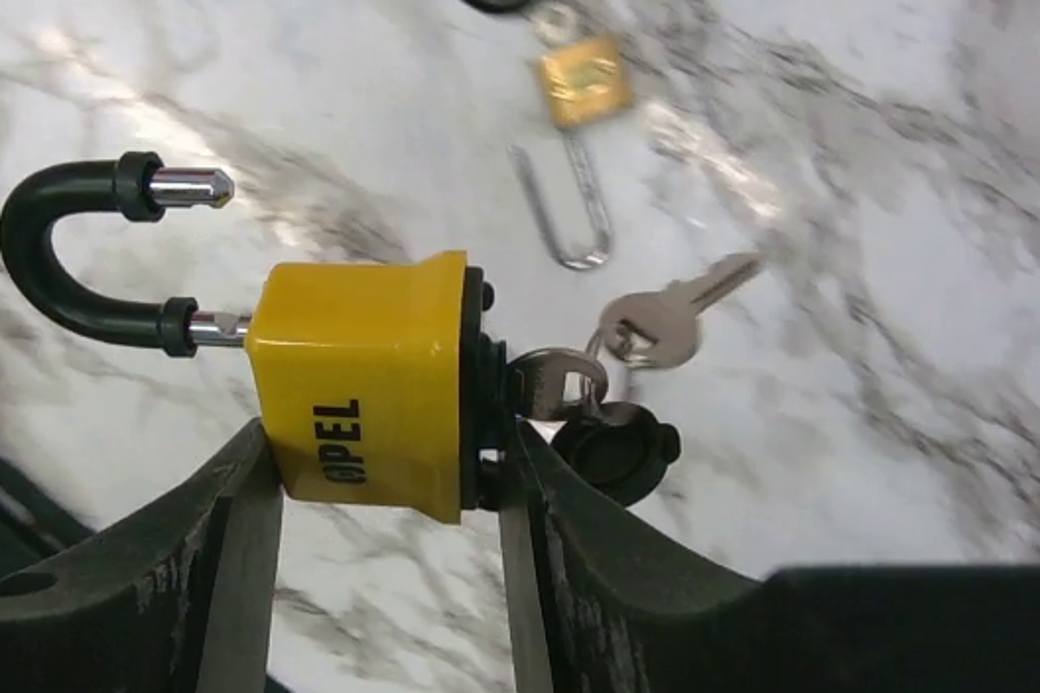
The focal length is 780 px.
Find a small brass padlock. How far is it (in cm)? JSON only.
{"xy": [584, 73], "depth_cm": 27.8}
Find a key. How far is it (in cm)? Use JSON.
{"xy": [540, 373], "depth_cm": 14.1}
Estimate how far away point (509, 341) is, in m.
0.318
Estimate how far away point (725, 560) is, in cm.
32.2
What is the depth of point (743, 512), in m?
0.316
